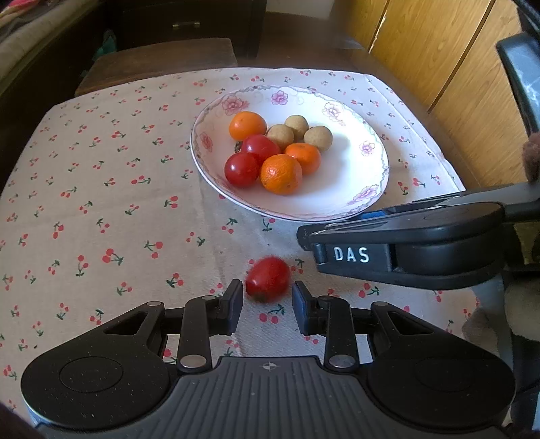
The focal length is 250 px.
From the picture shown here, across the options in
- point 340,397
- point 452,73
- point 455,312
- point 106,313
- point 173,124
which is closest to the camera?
point 340,397

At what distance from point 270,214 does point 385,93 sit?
0.35 m

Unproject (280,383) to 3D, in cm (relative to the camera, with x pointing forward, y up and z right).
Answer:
(5.3, -3.8, 0.3)

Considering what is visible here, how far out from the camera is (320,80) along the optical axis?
13.60 inches

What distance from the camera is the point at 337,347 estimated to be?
6.7 cm

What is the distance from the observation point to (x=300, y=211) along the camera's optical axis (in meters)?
0.21

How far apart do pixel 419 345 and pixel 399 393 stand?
22mm

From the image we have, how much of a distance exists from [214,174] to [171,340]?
5.18 inches

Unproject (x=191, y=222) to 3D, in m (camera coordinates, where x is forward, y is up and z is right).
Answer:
(0.201, 0.005, -0.064)

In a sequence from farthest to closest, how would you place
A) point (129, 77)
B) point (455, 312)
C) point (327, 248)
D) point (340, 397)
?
point (129, 77) → point (455, 312) → point (327, 248) → point (340, 397)

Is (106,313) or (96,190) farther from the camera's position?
(96,190)

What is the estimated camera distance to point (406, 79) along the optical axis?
2.312 ft

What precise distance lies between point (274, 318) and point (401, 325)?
4.26 inches

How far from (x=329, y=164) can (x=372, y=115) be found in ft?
0.49

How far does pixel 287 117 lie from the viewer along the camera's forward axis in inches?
9.68

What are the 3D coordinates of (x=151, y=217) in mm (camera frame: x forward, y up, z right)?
(197, 9, -99)

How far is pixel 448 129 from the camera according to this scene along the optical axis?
0.60 meters

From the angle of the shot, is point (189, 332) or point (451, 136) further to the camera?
point (451, 136)

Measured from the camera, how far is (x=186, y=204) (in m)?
0.21

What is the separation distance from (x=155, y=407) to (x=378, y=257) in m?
0.08

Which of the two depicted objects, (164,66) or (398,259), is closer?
(398,259)

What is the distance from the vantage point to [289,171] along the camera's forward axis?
19.5 centimetres

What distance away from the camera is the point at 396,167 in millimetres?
266
